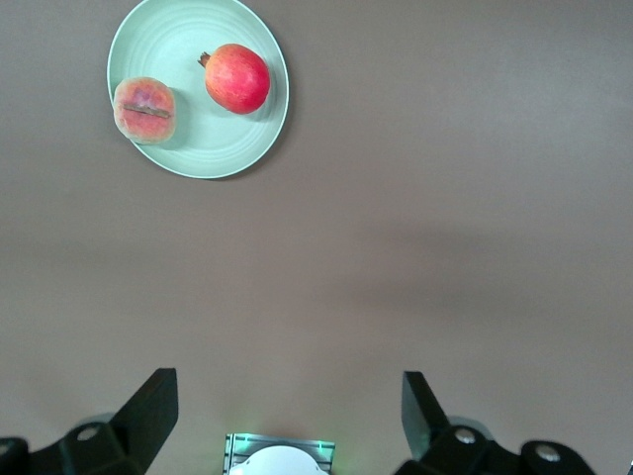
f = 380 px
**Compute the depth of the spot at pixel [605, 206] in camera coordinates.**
Roughly 57.1 centimetres.

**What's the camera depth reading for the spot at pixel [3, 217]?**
I'd estimate 54.7 centimetres.

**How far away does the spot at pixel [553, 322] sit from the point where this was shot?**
That's 62.7 centimetres.

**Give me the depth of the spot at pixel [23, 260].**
I'd estimate 56.8 centimetres.

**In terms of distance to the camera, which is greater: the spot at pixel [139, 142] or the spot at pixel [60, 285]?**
That's the spot at pixel [60, 285].

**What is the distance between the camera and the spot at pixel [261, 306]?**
Somewhere near 60.2 centimetres.

